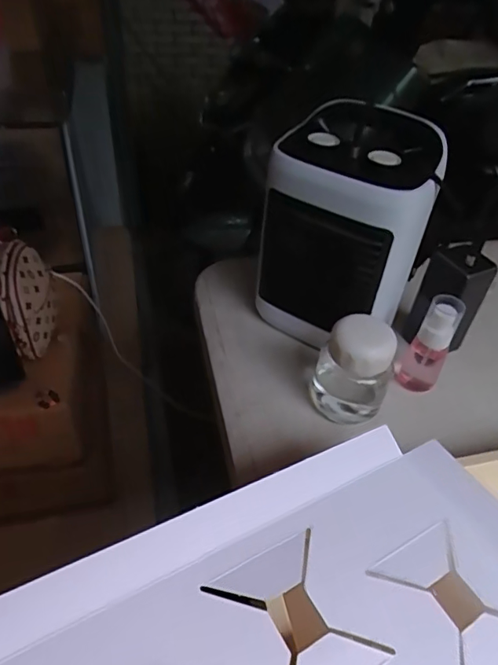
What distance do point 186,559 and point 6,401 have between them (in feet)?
2.27

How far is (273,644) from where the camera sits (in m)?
0.28

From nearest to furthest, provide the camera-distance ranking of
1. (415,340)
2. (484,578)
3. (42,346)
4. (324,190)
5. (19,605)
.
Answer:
(19,605)
(484,578)
(324,190)
(415,340)
(42,346)

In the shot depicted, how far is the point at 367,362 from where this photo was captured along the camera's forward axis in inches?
17.96

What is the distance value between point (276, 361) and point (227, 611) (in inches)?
12.26

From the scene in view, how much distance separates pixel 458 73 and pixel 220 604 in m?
2.29

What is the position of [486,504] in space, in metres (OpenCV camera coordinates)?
(0.184, 0.133, 0.382)

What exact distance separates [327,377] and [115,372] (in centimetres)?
76.5

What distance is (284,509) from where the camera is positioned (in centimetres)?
34.7

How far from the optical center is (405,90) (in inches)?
42.18

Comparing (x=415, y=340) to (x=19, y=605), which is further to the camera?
(x=415, y=340)

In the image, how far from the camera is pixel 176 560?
0.984ft

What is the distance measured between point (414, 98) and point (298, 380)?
83.1 centimetres

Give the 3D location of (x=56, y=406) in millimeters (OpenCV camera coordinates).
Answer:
(-343, 132, 878)

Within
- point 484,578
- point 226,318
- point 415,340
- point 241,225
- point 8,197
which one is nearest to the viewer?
point 484,578

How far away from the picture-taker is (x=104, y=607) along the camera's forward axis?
0.898 ft

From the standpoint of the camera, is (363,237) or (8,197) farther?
(8,197)

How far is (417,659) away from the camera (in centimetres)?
29.2

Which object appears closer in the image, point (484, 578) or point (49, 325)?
point (484, 578)

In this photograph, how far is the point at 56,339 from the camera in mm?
1015

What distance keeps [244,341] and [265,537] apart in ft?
0.90

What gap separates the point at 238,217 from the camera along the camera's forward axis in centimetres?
159.1

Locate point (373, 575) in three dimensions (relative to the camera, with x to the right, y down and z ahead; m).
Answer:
(0.082, 0.159, 0.324)
